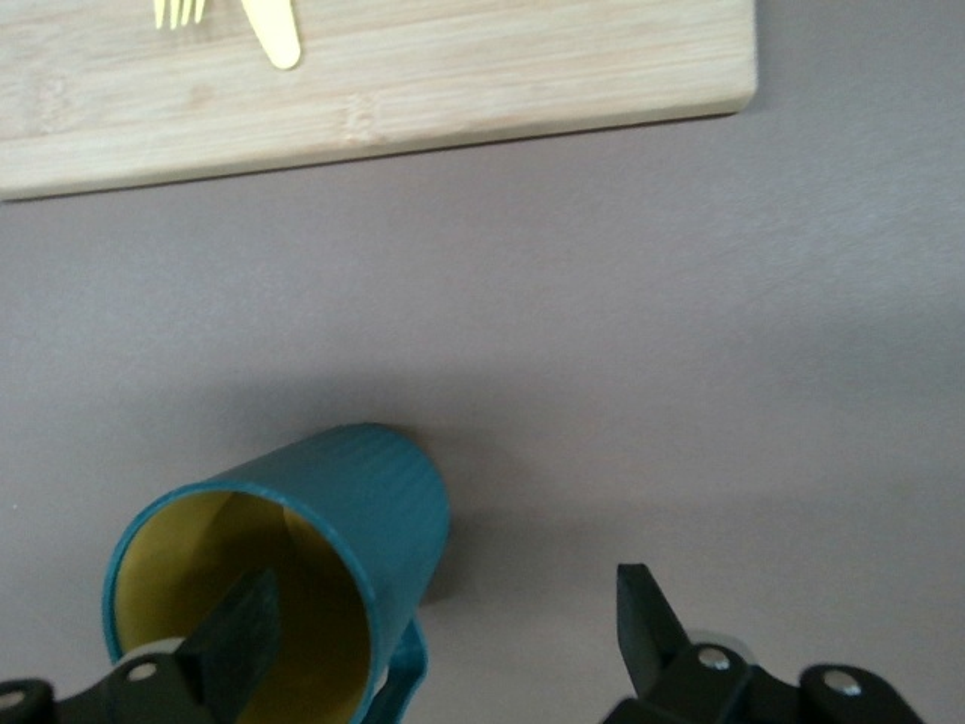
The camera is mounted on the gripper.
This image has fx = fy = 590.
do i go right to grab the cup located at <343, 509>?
no

